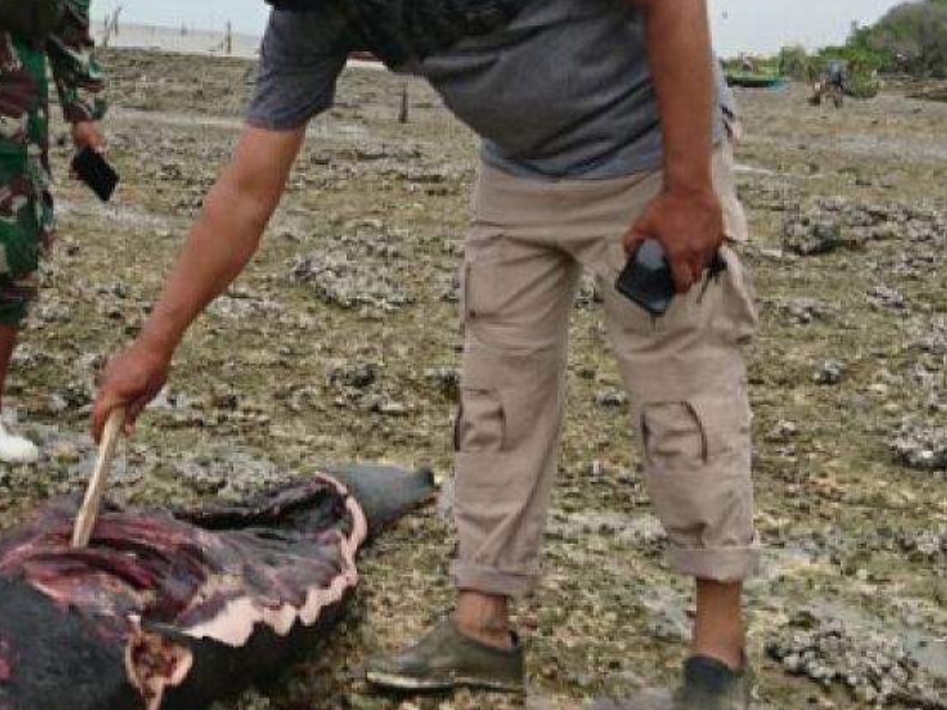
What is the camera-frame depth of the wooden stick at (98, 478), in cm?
256.1
